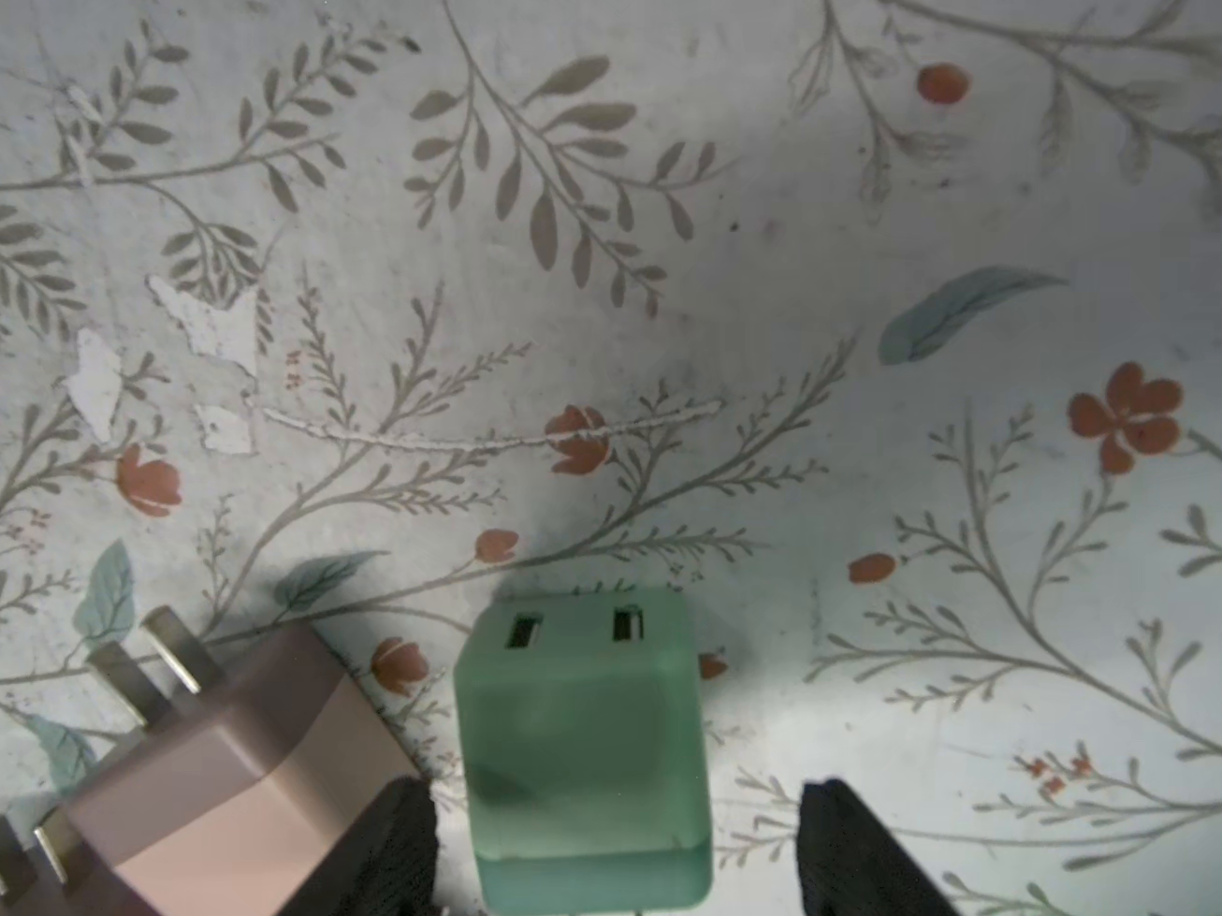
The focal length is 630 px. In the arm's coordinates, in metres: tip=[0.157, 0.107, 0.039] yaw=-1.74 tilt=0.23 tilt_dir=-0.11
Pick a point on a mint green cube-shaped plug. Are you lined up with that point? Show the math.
Mint green cube-shaped plug: pixel (583, 747)
Where the gripper would land: (632, 789)
Gap right in the picture ≈ -0.008 m
Gap up in the picture ≈ 0.006 m
Picture right, in the arm's axes = (cos(yaw), sin(yaw)) = (cos(-1.74), sin(-1.74)) = (-0.168, -0.986)
Picture up, in the arm's axes = (-sin(yaw), cos(yaw)) = (0.986, -0.168)
Move = gap right · picture right + gap up · picture up = -0.008 · (-0.168, -0.986) + 0.006 · (0.986, -0.168) = (0.007, 0.007) m
New position = tip + move = (0.157, 0.107) + (0.007, 0.007) = (0.164, 0.114) m
Length of the move = √(0.007² + 0.007²) = 0.010 m
Lined up (within 0.02 m)? 0.010 < 0.02, so yes
